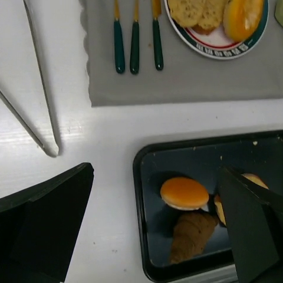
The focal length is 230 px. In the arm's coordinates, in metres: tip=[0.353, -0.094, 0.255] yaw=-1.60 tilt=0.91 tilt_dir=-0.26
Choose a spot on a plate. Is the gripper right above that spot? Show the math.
Plate: pixel (213, 47)
Spot straight below the gripper: (117, 152)
Gap right in the picture ≈ 0.161 m
Gap up in the picture ≈ 0.185 m
Picture right, in the arm's axes = (cos(yaw), sin(yaw)) = (cos(-1.60), sin(-1.60)) = (-0.029, -1.000)
Picture up, in the arm's axes = (-sin(yaw), cos(yaw)) = (1.000, -0.029)
Move = gap right × picture right + gap up × picture up = 0.161 × (-0.029, -1.000) + 0.185 × (1.000, -0.029) = (0.180, -0.166) m
Target = tip + move = (0.353, -0.094) + (0.180, -0.166) = (0.533, -0.260) m
Distance to move = √(0.180² + (-0.166)²) = 0.245 m
Lined up (within 0.02 m)? 0.245 ≥ 0.02, so no
